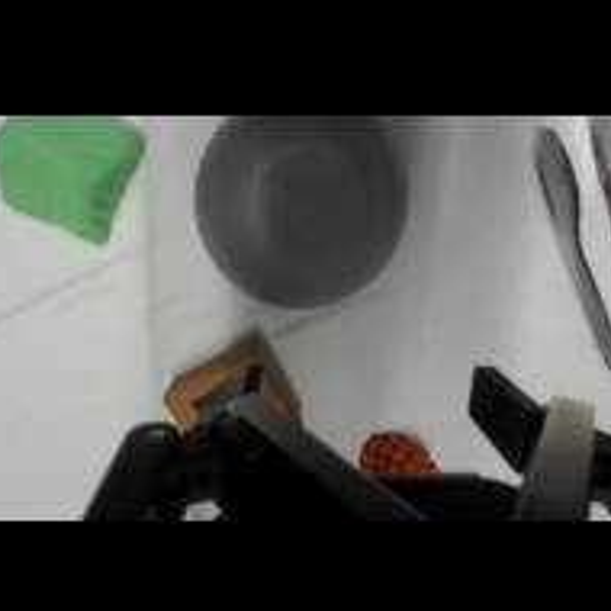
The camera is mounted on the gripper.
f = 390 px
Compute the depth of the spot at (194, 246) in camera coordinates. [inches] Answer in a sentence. Relative to the camera, the spot at (194, 246) sits at a depth of 13 inches.
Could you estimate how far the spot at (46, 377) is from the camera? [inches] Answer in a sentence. In this image, the depth of the spot at (46, 377) is roughly 14 inches.
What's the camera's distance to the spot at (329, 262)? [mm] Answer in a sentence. The z-distance from the camera to the spot at (329, 262) is 285 millimetres.
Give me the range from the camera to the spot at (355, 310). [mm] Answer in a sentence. The spot at (355, 310) is at a depth of 351 millimetres.
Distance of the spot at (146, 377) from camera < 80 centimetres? Yes.
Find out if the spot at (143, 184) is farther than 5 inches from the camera Yes.
